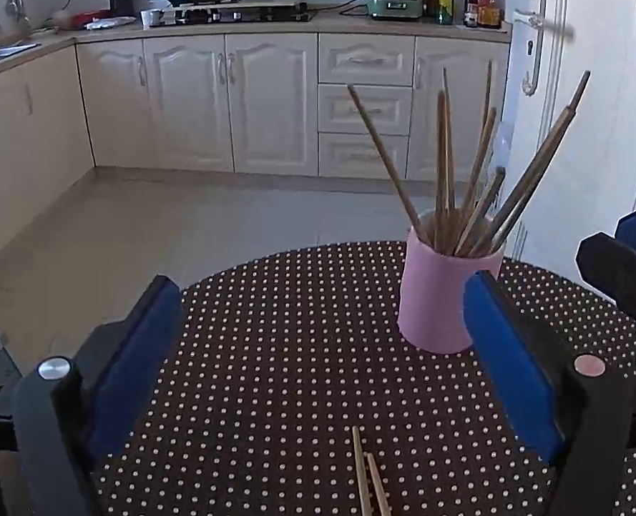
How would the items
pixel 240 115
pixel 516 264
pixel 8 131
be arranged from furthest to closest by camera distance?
pixel 240 115, pixel 8 131, pixel 516 264

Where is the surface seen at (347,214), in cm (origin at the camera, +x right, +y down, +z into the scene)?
(12.0, -17.7, 181.1)

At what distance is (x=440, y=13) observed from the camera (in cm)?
161.9

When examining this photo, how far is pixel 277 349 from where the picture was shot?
0.389 metres

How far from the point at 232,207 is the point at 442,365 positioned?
1595 millimetres

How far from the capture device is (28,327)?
3.944 feet

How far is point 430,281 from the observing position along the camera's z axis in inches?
13.26

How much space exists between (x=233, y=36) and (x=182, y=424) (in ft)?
5.479

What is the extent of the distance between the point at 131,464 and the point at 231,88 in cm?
172.4

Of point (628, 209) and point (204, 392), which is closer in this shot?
point (204, 392)

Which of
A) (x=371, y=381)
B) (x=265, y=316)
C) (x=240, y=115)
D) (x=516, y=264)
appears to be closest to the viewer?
(x=371, y=381)

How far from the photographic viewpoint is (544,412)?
0.073 m

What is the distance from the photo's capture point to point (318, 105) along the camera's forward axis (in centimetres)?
176.8

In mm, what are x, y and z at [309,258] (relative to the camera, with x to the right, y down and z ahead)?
(-9, 0, 493)

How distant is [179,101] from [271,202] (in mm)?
616

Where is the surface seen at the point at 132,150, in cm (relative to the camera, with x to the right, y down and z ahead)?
(-91.2, -49.5, 199.6)

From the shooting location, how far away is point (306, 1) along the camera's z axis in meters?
1.910

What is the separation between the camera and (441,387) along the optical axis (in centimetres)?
35.2

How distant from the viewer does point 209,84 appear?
69.12 inches

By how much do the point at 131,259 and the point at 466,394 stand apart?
1.444 meters

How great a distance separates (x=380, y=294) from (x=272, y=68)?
4.926ft

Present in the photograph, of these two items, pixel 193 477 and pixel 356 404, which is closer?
pixel 193 477

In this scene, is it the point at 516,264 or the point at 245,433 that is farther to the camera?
the point at 516,264
